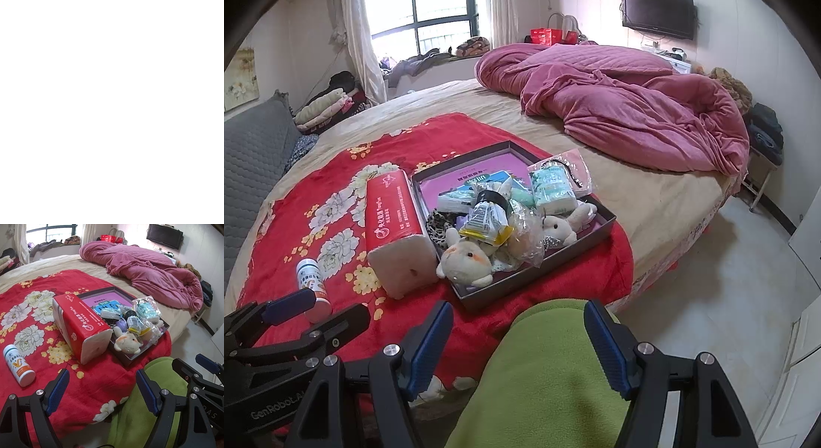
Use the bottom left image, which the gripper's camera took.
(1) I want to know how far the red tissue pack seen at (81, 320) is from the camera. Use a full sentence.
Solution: The distance between the lens and the red tissue pack seen at (81, 320) is 208 mm.
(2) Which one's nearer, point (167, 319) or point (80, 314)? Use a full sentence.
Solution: Between point (167, 319) and point (80, 314), the one more in the foreground is point (80, 314).
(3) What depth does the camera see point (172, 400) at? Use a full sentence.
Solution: The distance from the camera to point (172, 400) comes out to 63 mm.
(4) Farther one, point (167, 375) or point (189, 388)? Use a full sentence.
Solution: Between point (167, 375) and point (189, 388), the object deeper in the scene is point (167, 375).
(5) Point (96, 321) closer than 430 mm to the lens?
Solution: Yes
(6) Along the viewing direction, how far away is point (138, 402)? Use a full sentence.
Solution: The distance from the camera to point (138, 402) is 209 mm.
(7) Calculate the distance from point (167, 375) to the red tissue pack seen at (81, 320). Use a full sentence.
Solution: The direct distance between point (167, 375) and the red tissue pack seen at (81, 320) works out to 222 mm.
